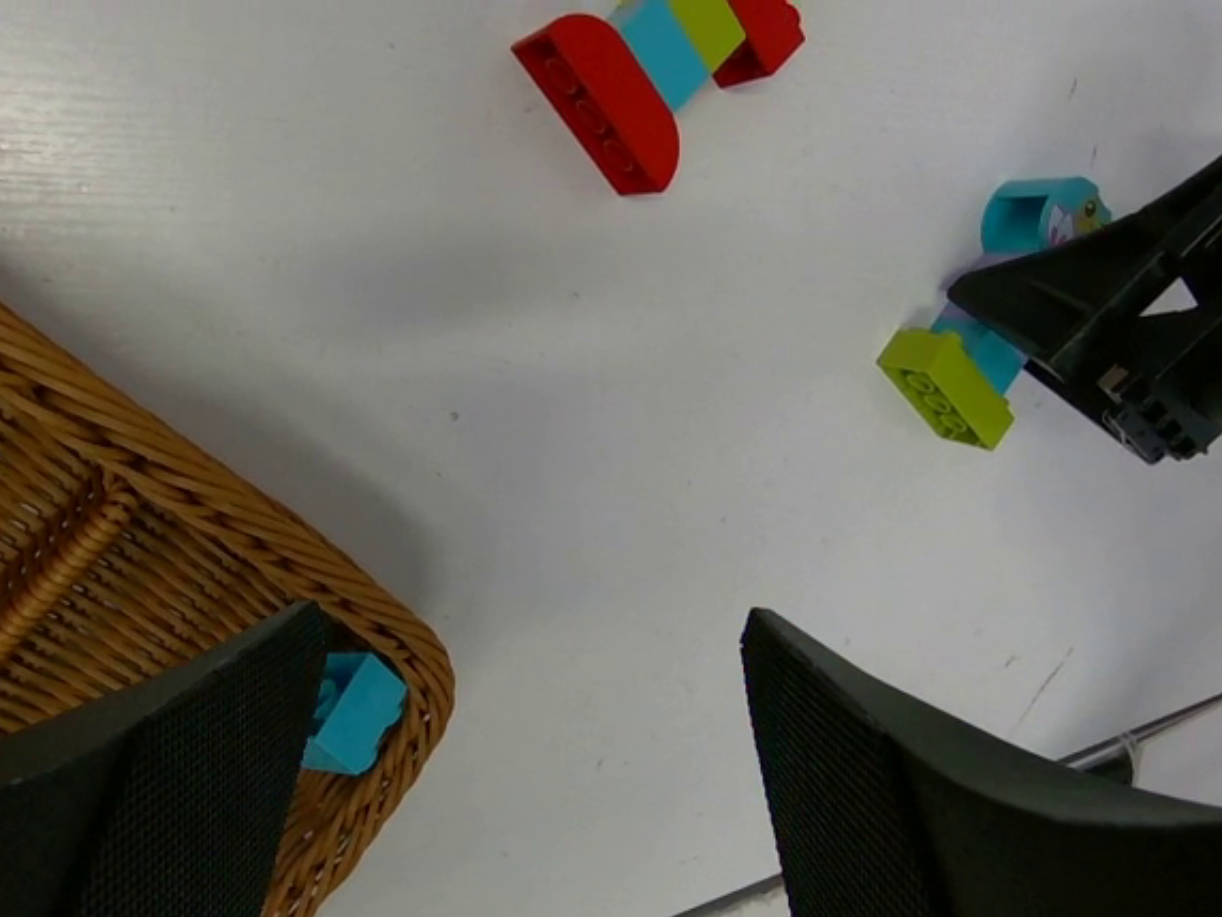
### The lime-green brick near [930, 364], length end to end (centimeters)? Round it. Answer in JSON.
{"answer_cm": 7}

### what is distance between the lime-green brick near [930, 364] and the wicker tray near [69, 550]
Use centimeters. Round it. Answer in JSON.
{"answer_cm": 33}

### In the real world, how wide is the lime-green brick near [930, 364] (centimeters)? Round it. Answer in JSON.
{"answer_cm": 3}

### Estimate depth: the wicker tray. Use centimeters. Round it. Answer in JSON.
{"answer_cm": 21}

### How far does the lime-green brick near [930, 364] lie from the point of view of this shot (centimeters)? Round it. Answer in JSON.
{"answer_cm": 36}

